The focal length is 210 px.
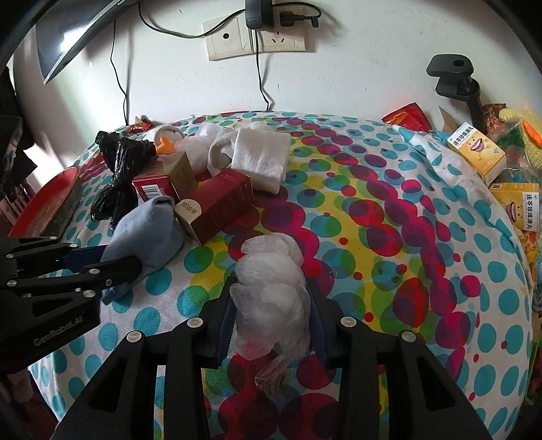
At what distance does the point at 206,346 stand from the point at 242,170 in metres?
0.14

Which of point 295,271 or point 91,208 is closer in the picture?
point 295,271

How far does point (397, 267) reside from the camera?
12.8 centimetres

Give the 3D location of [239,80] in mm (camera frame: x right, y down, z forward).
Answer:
(-55, -266, 300)

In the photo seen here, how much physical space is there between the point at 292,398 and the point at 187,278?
109 millimetres

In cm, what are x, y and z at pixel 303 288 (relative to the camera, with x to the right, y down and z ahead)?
(1.6, 2.9, 10.0)

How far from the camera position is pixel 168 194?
0.555 ft

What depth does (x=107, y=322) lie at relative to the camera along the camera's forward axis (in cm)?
11.9

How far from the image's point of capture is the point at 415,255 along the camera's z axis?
0.13 metres

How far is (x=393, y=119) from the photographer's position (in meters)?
0.28

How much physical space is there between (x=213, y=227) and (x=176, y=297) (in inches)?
2.37

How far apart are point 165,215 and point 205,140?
0.12 m

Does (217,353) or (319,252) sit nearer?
(217,353)

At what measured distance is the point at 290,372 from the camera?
96 millimetres

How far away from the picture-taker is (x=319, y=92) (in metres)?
0.29

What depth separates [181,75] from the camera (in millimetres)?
300
